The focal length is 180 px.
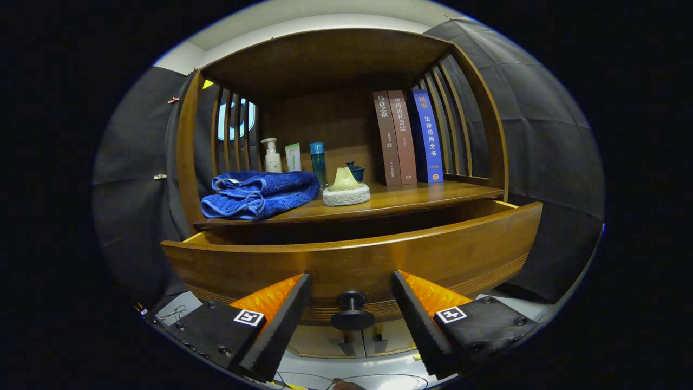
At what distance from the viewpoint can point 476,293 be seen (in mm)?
147

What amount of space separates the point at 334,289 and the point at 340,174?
0.624 ft

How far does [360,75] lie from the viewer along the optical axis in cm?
37.5

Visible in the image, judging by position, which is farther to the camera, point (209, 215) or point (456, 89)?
point (456, 89)

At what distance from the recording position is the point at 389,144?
0.370m

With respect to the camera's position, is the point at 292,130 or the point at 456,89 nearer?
the point at 292,130

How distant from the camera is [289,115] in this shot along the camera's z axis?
1.625 ft

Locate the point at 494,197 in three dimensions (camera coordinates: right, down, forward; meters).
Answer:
(0.231, -0.009, 0.216)

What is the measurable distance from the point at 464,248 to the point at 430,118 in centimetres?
34.4

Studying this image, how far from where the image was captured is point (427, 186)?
0.335 metres

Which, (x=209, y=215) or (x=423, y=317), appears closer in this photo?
(x=423, y=317)

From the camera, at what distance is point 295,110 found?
19.35 inches

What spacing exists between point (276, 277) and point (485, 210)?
31.4cm

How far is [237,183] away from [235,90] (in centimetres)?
33.5

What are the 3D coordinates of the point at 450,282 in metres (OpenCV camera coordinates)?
(0.104, 0.096, 0.145)

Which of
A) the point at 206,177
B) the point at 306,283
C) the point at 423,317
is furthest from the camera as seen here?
the point at 206,177

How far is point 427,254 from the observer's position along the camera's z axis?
0.457 ft

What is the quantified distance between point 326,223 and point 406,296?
0.139 m

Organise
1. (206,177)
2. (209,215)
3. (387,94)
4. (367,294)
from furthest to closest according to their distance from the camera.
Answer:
(206,177), (387,94), (209,215), (367,294)

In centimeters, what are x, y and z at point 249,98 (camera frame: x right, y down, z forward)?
(-31.3, -36.9, 38.7)

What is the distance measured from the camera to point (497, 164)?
211mm

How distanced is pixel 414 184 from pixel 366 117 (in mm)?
311

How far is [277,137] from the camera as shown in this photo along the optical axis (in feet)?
1.687
